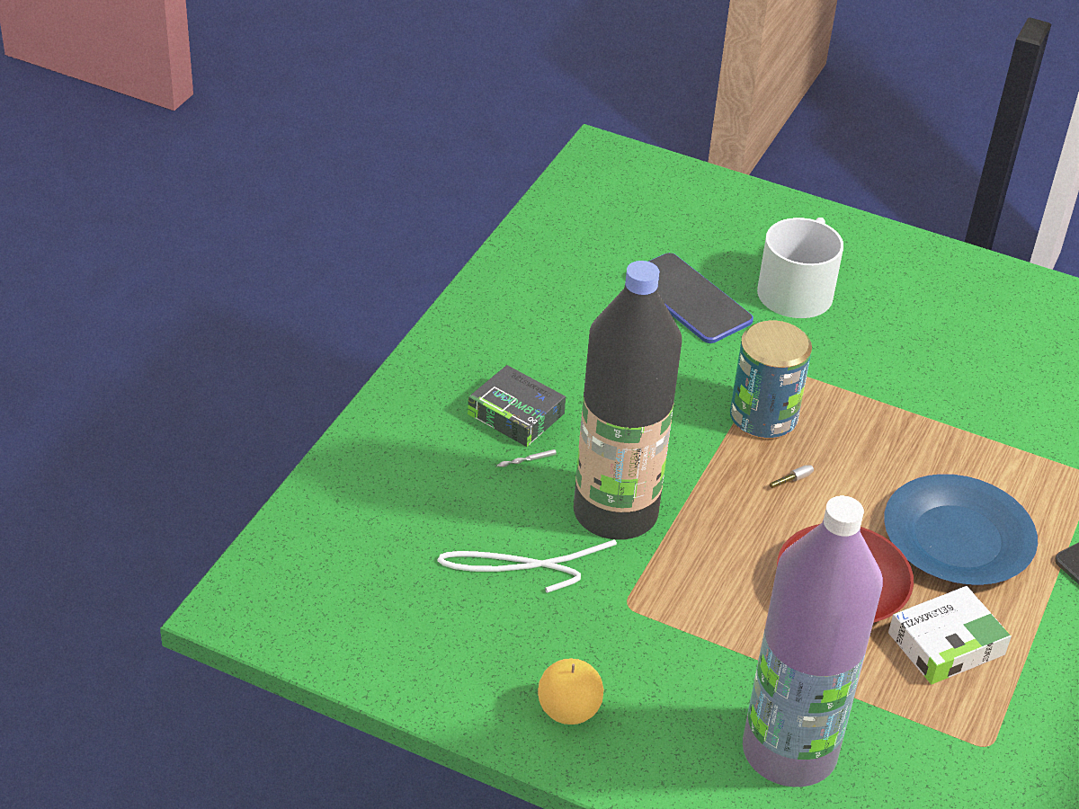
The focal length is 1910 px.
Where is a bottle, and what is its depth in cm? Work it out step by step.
Pixel: (813, 650)
Opposite edges: (765, 628), (864, 653)
Span in pixels = √((864 - 765)² + (653 - 628)²) = 102 px
Real span ≈ 8.5 cm
Distance from the camera = focal length × real span / span in pixels = 1910 × 8.5 / 102 = 159.2 cm
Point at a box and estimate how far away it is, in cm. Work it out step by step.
Pixel: (516, 405)
Opposite edges: (482, 386), (551, 424)
Span in pixels = √((551 - 482)² + (424 - 386)²) = 79 px
Real span ≈ 8.6 cm
Distance from the camera = focal length × real span / span in pixels = 1910 × 8.6 / 79 = 207.9 cm
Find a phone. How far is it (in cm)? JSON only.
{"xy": [698, 301], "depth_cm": 220.2}
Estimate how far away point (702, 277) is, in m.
2.235
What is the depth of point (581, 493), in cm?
191.5
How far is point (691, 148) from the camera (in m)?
3.519
